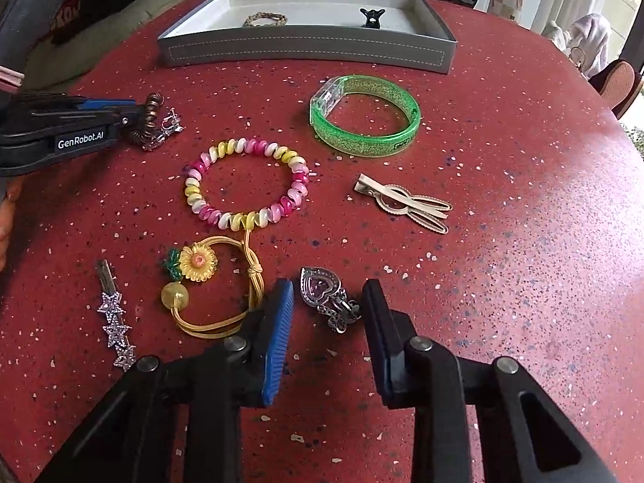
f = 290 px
Is the small silver charm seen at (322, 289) on the right-hand or left-hand side of the clip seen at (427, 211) in this picture? Left
is the grey tray seen at (324, 28) left or right of the clip in this picture? Left
Does sliding the small silver charm across to the grey tray seen at (324, 28) bring it closer to the camera or take it farther from the camera? Farther
Toward the small silver charm in the image: is the grey tray seen at (324, 28) moved up or down? Down
Is the small silver charm narrow enough for a parallel gripper with a 30 mm stroke? Yes
